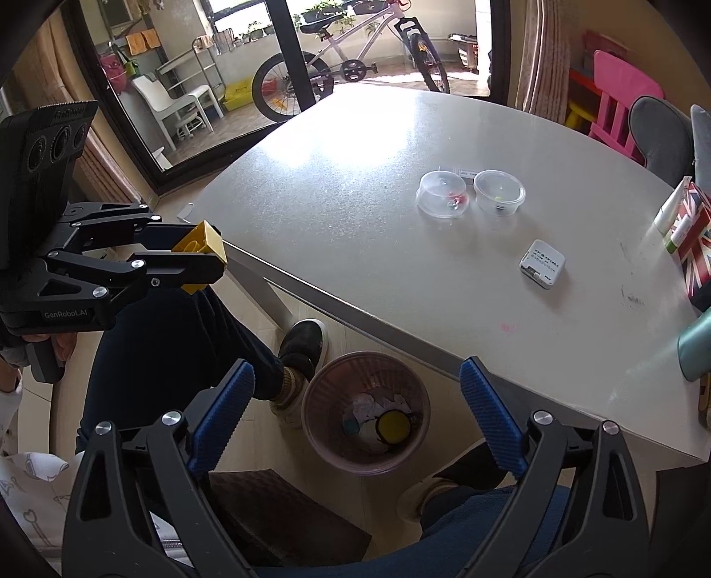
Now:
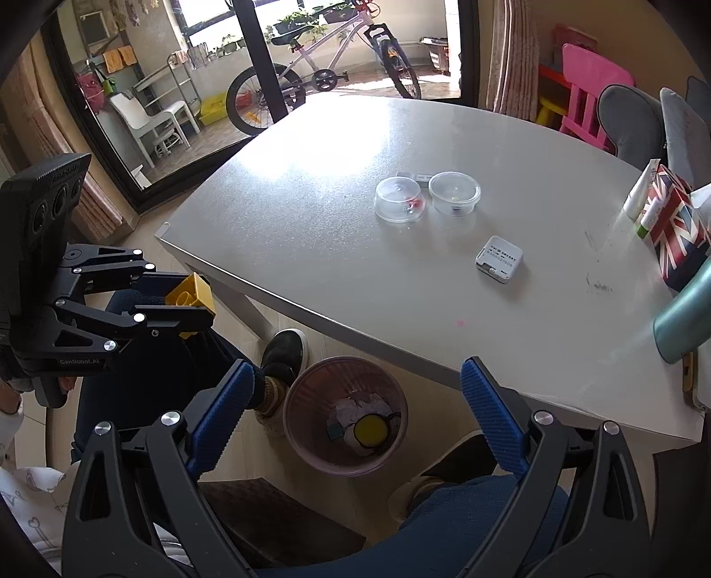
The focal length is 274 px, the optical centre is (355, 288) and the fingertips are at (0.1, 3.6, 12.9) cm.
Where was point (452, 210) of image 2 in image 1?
[496, 210]
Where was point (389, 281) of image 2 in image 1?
[433, 278]
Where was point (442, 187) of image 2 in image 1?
[487, 185]
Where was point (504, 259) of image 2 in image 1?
[548, 264]
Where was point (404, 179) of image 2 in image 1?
[448, 173]
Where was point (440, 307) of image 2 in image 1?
[485, 308]
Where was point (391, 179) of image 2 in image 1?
[435, 173]
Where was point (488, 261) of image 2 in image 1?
[533, 265]
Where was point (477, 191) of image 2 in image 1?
[522, 192]
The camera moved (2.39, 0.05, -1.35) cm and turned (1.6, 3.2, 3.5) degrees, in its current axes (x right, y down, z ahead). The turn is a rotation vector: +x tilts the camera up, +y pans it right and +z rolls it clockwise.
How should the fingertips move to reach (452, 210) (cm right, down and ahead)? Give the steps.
In image 1: (496, 210)
Lens distortion: too large to triangulate
Estimated depth ≈ 27.8 cm
Right of the camera ≈ 10.6 cm
Down from the camera ≈ -8.5 cm
From the fingertips = (right, down, depth) − fingertips = (10.6, -8.5, 27.8) − (0.1, 3.6, 12.9) = (10.5, -12.1, 14.9) cm
Between the fingers? no
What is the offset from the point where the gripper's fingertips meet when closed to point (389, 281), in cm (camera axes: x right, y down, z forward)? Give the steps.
In image 1: (433, 278)
Lens distortion: too large to triangulate
Estimated depth ≈ 25.2 cm
Right of the camera = (x − centre x) × depth / focal length = (389 − 355) × 25.2 / 274 = 3.1 cm
Down from the camera = (y − centre y) × depth / focal length = (281 − 288) × 25.2 / 274 = -0.6 cm
From the fingertips = (right, down, depth) − fingertips = (3.1, -0.6, 25.2) − (0.1, 3.6, 12.9) = (3.0, -4.2, 12.3) cm
Between the fingers? no
